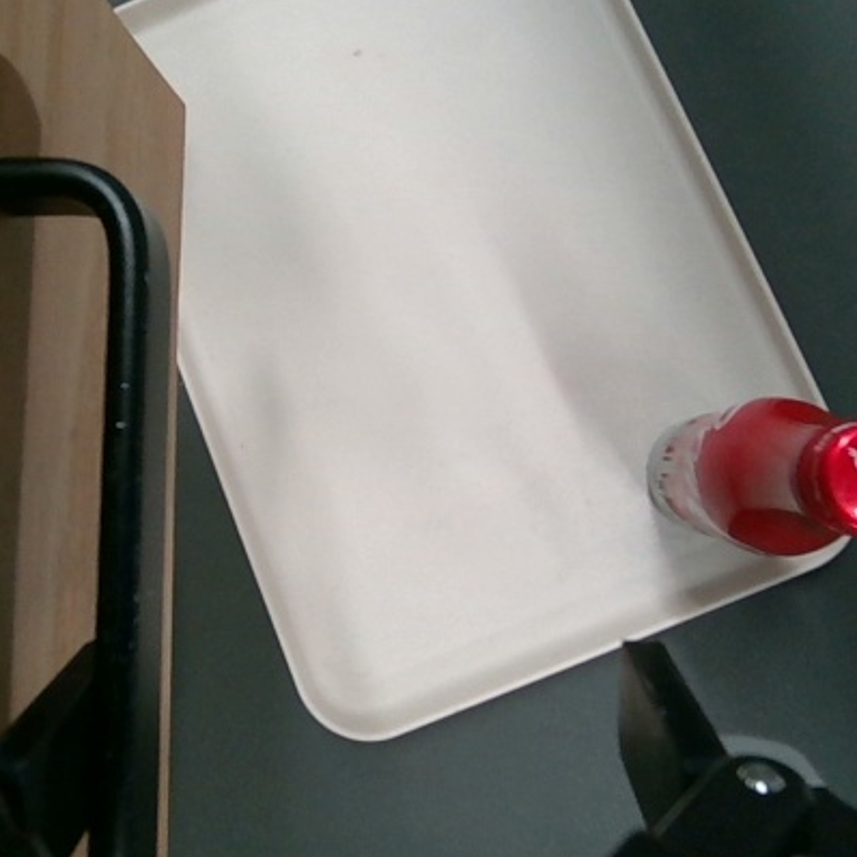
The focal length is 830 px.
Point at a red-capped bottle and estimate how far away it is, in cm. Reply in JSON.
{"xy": [797, 479], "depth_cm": 21.7}
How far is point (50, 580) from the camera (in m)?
0.167
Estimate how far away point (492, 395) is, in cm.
39.5
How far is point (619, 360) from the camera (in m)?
0.391
